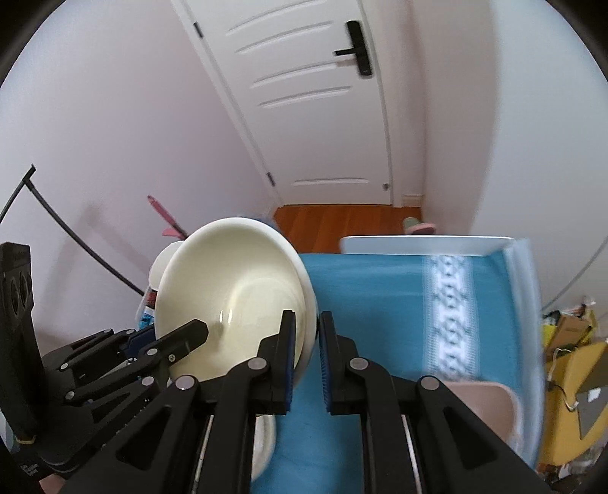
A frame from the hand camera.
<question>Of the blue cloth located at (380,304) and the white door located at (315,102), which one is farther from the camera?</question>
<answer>Of the white door located at (315,102) and the blue cloth located at (380,304), the more remote from the camera is the white door.</answer>
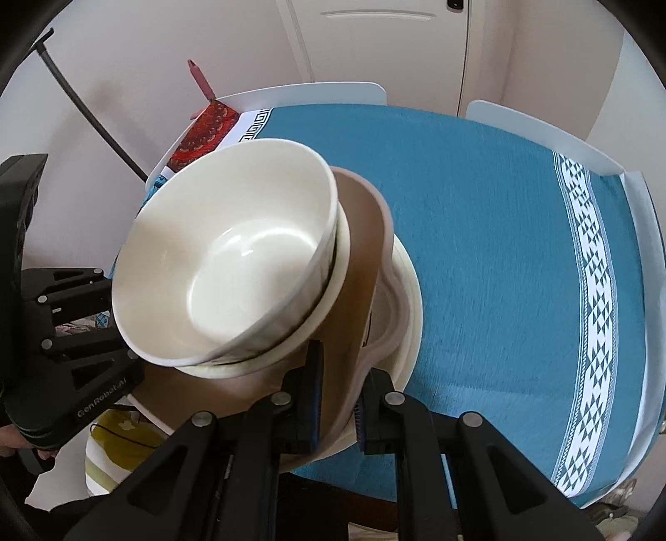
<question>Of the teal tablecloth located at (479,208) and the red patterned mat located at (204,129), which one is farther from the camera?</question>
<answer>Of the red patterned mat located at (204,129) and the teal tablecloth located at (479,208), the more remote from the camera is the red patterned mat.</answer>
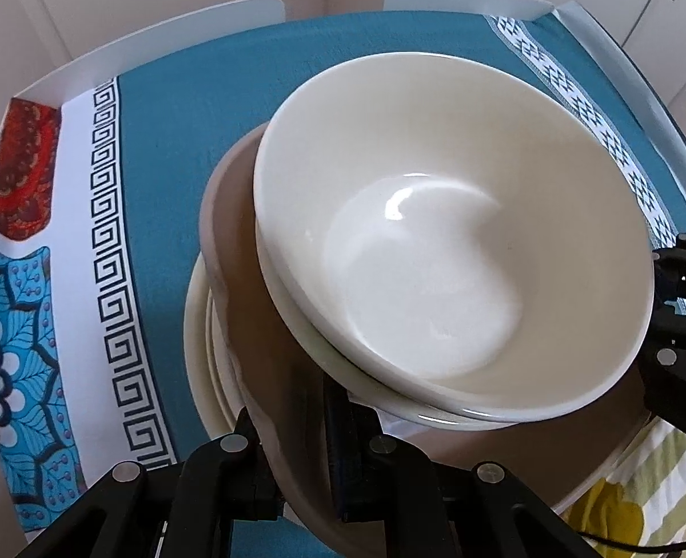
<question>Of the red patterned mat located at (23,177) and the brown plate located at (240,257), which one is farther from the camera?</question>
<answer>Of the brown plate located at (240,257) and the red patterned mat located at (23,177), the more remote from the camera is the red patterned mat.</answer>
